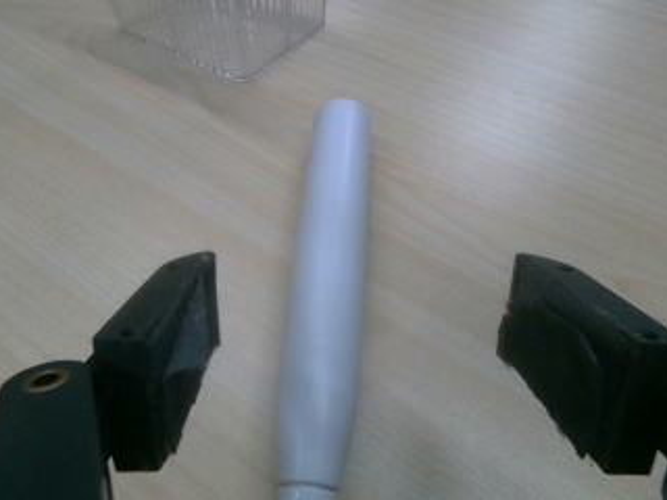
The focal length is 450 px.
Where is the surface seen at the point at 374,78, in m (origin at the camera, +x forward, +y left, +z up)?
(0.243, -0.022, 0.092)

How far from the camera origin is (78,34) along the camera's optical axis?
0.844 ft

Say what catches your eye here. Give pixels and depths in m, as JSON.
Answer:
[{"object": "tube", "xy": [328, 282], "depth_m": 0.152}]

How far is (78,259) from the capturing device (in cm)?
16.8

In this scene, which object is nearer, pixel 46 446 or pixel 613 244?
pixel 46 446

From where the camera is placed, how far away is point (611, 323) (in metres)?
0.071

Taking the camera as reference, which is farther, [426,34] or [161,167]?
[426,34]

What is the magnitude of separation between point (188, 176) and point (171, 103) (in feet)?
0.175

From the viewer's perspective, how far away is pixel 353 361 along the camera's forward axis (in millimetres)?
141

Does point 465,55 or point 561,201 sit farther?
point 465,55

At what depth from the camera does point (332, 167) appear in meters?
0.184

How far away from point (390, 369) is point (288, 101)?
0.478 ft

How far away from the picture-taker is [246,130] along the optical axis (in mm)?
215

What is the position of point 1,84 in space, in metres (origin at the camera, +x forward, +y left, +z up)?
(0.229, 0.174, 0.087)

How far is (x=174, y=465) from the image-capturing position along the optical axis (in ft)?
0.422

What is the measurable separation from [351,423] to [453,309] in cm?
5.8

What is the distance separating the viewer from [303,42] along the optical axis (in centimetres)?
26.0

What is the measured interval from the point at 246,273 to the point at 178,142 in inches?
3.22
